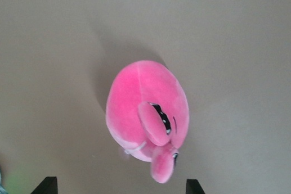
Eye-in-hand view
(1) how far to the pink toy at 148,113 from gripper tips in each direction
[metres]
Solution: 0.026 metres to the right / 0.046 metres up / 0.123 metres forward.
